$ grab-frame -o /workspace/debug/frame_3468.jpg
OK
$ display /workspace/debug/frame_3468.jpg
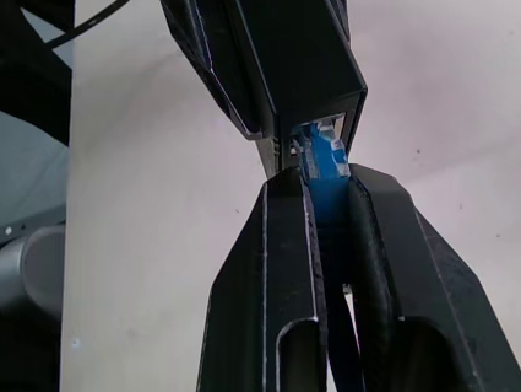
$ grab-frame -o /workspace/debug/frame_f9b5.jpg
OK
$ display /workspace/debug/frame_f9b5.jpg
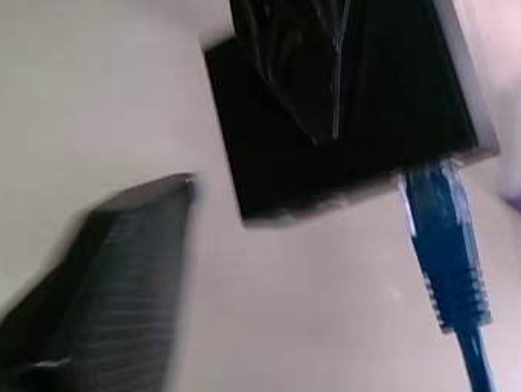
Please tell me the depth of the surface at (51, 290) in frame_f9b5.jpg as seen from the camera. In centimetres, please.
7 cm
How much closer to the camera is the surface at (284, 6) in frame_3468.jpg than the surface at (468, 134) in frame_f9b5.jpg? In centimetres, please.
2 cm
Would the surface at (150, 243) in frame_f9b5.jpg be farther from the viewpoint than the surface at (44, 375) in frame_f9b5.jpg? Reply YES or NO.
YES
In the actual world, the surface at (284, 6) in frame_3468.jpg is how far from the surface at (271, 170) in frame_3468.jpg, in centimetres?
4 cm
